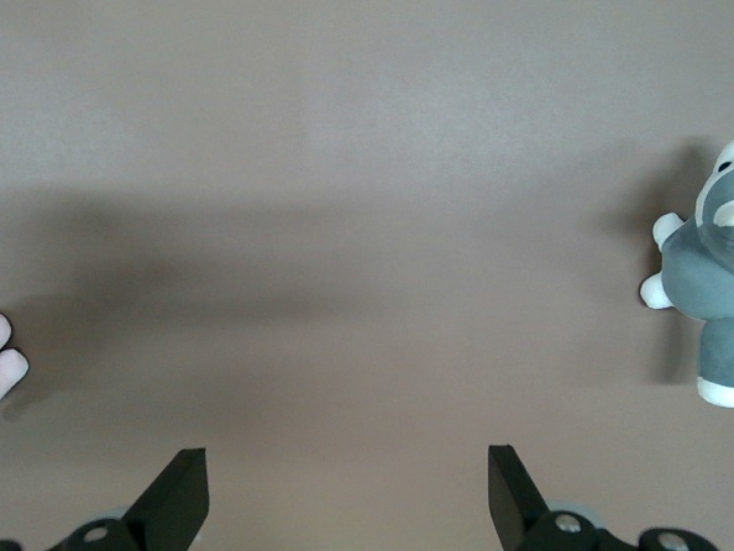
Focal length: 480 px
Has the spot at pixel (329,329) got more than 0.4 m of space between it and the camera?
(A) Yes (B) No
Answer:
(A) Yes
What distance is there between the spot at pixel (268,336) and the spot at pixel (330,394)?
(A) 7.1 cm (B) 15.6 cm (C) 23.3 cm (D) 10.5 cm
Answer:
(D) 10.5 cm
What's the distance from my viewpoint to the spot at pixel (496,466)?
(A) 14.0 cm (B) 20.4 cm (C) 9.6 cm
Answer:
(A) 14.0 cm
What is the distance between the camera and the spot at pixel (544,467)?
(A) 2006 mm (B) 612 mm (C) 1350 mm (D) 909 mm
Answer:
(B) 612 mm
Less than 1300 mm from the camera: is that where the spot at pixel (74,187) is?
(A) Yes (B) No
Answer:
(A) Yes
